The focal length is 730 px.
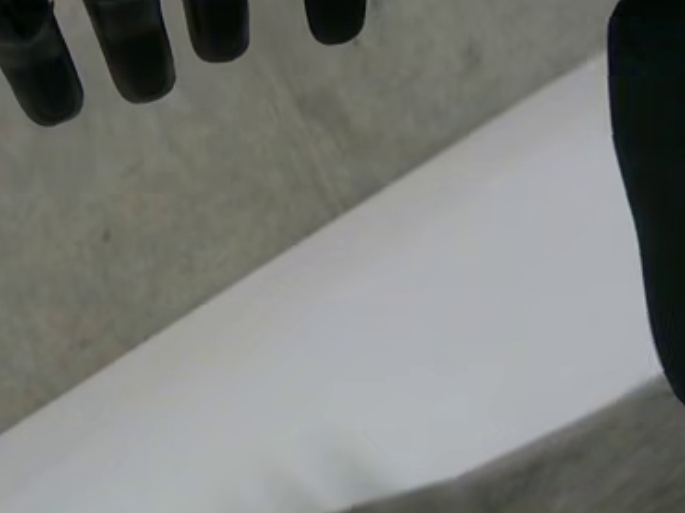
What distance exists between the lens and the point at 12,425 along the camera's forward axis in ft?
2.078

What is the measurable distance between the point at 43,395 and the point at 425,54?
0.501 metres

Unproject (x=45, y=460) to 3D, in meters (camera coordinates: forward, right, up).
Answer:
(0.517, -0.214, -0.147)

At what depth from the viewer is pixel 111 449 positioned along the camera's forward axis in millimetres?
478

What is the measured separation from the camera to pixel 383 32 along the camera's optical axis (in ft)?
2.432

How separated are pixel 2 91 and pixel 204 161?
176mm

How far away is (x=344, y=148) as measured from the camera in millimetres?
737

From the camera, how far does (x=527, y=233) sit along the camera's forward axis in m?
0.468

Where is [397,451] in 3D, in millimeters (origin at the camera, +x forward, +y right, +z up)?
(313, 24, -85)

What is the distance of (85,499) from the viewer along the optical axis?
425 mm

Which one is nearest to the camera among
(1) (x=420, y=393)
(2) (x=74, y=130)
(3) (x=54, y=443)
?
(1) (x=420, y=393)

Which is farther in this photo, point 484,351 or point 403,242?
point 403,242

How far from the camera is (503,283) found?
1.373 feet

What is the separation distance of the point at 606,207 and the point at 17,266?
18.83 inches

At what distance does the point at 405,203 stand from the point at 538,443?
1.369ft

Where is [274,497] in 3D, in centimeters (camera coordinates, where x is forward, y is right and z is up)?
(32.7, -3.1, -11.0)

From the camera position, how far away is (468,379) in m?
0.340

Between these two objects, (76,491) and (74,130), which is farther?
(74,130)

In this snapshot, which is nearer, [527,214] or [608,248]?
[608,248]

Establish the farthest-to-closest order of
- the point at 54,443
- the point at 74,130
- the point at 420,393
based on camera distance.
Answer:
the point at 74,130 > the point at 54,443 > the point at 420,393

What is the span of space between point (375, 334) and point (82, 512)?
199 millimetres

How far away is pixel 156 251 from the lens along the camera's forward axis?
2.199 feet

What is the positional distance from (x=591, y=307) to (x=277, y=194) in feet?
1.373
